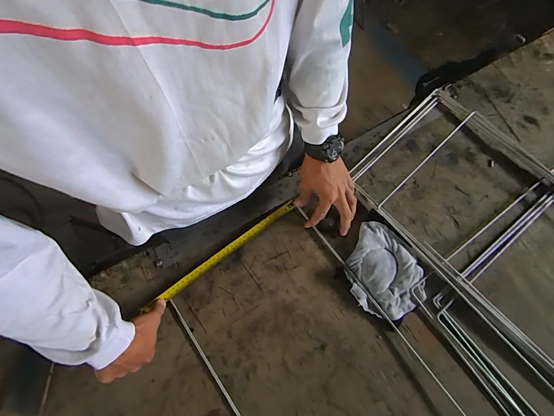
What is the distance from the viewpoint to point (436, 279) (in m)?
0.554

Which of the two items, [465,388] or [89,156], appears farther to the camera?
[465,388]

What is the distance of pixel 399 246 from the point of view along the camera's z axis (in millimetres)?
561

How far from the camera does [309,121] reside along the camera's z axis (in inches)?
17.25

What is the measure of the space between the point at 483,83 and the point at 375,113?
911 mm

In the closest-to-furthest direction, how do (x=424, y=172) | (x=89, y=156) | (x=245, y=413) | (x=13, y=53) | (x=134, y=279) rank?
(x=13, y=53) < (x=89, y=156) < (x=245, y=413) < (x=134, y=279) < (x=424, y=172)

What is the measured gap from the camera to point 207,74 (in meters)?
0.224

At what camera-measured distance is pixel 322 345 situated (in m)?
0.531

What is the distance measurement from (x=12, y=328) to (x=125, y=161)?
21.1 cm

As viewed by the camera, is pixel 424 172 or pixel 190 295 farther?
pixel 424 172

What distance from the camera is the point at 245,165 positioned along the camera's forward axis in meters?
0.414

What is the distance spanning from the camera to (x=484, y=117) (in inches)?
25.18

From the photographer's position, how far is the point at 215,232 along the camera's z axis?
1.914 ft

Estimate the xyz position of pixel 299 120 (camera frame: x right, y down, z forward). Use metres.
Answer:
(0.035, -0.134, 0.458)

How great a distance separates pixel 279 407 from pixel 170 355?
20.9 centimetres

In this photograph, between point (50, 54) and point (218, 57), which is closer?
point (50, 54)

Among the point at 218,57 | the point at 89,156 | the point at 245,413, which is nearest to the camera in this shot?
the point at 218,57

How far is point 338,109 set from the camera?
1.435 ft

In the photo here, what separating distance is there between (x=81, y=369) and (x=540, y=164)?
3.112 ft

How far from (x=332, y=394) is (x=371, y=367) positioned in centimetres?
8.2

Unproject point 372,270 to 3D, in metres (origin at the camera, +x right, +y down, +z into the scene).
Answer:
(0.176, 0.115, 0.548)

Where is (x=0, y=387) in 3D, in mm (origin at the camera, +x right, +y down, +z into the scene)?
(-469, 305, 506)

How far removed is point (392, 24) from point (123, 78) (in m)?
1.868
